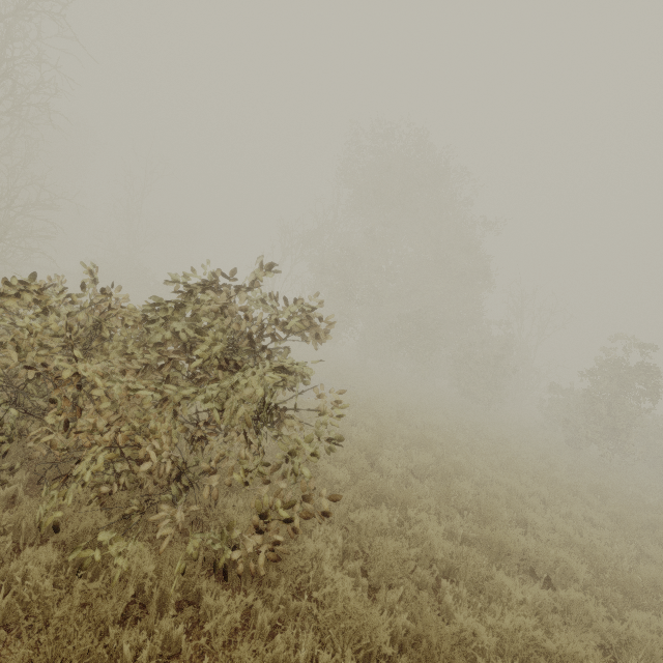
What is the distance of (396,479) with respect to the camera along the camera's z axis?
730cm

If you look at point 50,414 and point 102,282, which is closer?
point 50,414

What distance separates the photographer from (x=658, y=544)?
833 cm

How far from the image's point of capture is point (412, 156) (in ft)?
71.6

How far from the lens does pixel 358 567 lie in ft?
15.0

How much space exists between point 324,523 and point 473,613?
2.21 metres

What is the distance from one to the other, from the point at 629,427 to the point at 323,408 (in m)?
18.4

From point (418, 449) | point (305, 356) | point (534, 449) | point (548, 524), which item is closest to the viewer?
point (548, 524)

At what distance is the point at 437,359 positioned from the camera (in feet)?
87.9

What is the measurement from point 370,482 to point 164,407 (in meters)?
4.53

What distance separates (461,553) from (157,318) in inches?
235

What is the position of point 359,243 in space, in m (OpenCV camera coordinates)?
(2.44, -7.49, 28.38)

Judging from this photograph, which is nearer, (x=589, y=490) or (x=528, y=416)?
(x=589, y=490)

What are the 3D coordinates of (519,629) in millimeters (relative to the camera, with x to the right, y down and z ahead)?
(2362, 3741, 4164)

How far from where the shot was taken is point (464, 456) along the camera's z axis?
10188 millimetres

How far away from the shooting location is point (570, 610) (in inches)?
198

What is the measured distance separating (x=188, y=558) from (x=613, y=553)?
8.64m

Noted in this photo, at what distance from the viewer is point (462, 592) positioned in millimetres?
4641

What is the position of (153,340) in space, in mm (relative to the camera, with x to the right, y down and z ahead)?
(-2000, 99, 3732)

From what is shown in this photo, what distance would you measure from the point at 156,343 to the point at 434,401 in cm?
1833

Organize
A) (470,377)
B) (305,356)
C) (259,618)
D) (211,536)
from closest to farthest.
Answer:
(259,618) < (211,536) < (470,377) < (305,356)
